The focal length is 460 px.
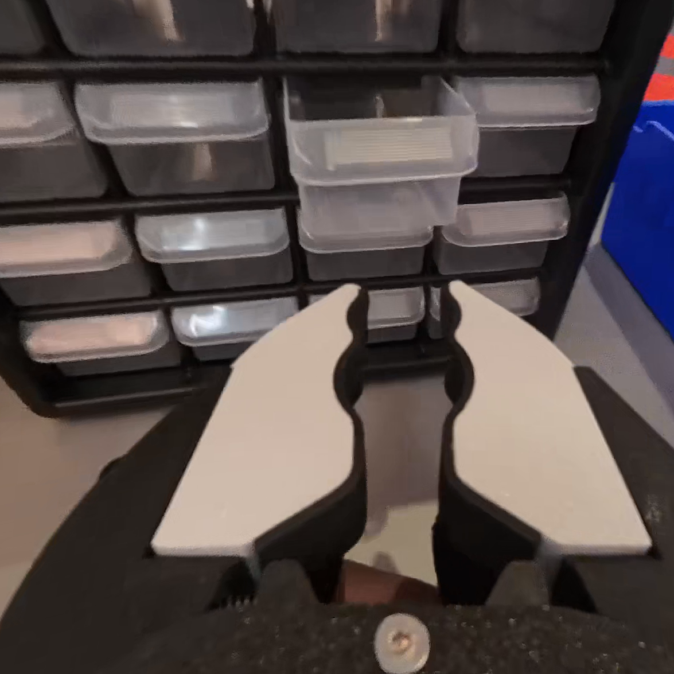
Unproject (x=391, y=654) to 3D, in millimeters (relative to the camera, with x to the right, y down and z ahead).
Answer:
(7, 35, 52)

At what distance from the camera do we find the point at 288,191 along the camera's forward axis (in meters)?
0.18

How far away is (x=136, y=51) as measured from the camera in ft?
0.48

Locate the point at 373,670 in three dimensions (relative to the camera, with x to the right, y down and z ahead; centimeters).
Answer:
(0.5, 3.4, 4.8)

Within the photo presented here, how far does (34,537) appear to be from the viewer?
0.22 metres

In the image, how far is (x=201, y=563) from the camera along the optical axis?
65mm

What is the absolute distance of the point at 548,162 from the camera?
17.4 centimetres

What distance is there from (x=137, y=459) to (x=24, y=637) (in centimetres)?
2.5

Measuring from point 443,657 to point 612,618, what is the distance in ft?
0.07

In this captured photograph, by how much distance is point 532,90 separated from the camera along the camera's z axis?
15.0 centimetres

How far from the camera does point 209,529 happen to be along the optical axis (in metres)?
0.07

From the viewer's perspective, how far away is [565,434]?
0.242 feet

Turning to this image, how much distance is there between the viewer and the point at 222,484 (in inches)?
2.95

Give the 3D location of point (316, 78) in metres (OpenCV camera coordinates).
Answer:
(-0.004, -0.085, 0.152)
